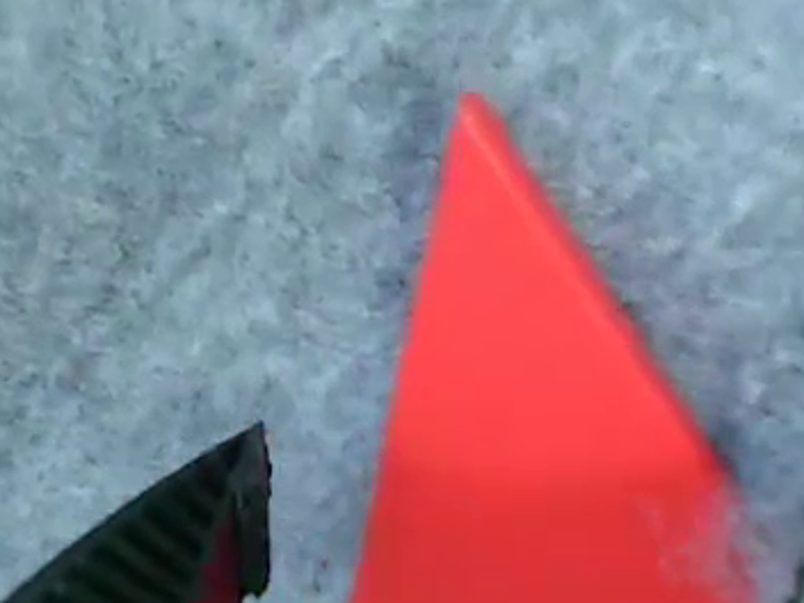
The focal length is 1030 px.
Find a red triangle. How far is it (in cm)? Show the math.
Pixel: (551, 524)
Endpoints: (392, 416), (729, 486)
Size in the image = √((729 − 392)² + (486 − 416)²) = 344 px
Physical size ≈ 3.9 cm
Depth = focal length × physical size / size in the image = 1030 × 3.9 / 344 = 11.7 cm
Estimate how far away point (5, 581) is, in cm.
16.6
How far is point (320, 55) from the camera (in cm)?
11.9
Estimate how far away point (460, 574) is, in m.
0.131
